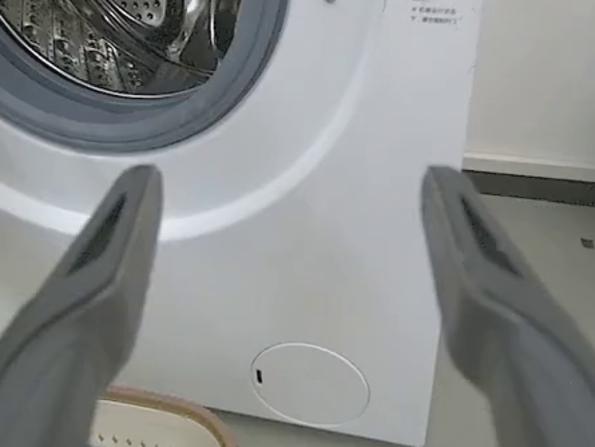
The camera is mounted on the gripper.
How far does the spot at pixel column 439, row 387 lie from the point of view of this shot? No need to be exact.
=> 75 centimeters.
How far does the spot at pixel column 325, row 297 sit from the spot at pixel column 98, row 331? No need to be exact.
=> 49 centimeters.
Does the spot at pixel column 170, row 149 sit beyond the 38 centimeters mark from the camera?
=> Yes.
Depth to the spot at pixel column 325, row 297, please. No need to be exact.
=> 57 centimeters.
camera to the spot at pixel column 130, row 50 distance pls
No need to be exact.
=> 90 centimeters.
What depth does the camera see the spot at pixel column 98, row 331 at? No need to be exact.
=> 9 centimeters.
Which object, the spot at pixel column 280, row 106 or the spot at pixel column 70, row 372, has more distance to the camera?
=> The spot at pixel column 280, row 106.
